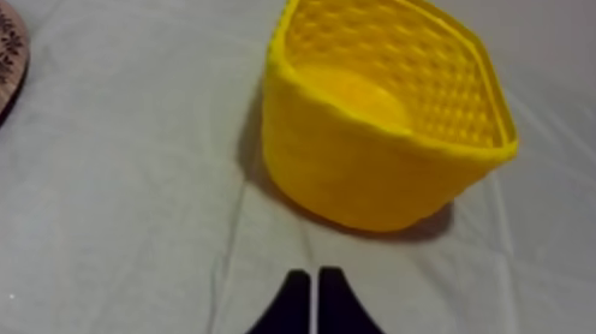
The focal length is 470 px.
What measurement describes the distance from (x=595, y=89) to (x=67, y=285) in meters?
0.779

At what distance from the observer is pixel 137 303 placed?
9.89 inches

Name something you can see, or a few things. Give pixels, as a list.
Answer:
- yellow basket (385, 106)

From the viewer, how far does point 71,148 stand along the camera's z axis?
1.010 ft

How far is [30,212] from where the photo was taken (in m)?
0.265

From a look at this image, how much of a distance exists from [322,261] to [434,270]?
0.089 metres

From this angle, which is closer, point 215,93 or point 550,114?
point 215,93

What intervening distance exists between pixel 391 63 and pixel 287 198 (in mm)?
195

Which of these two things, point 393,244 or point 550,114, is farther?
point 550,114

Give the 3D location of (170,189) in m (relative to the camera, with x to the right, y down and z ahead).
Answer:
(-0.088, 0.015, 0.312)

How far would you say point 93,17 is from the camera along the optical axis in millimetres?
414

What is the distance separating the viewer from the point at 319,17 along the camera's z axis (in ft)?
1.361

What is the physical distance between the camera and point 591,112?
0.641m

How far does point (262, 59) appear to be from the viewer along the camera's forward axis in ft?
1.456

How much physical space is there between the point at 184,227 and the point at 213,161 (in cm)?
6.3

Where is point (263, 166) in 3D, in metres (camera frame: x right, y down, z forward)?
(-0.026, 0.000, 0.352)

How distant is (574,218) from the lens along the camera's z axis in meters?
0.438

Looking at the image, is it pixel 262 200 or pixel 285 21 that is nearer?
pixel 285 21
